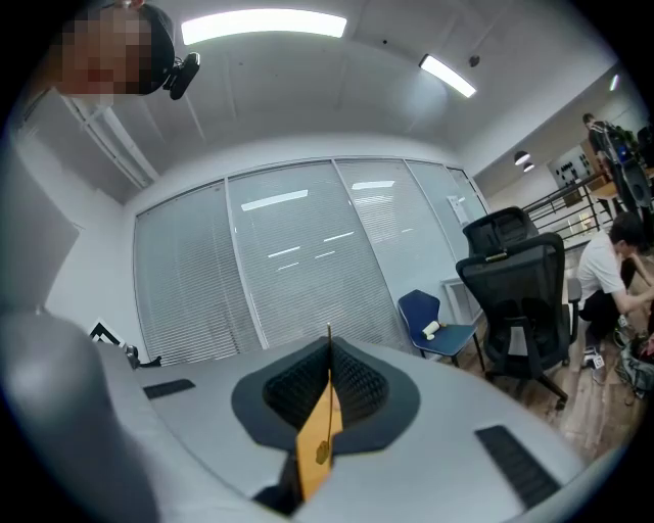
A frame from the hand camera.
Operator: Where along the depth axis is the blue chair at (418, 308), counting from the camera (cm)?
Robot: about 121.3 cm
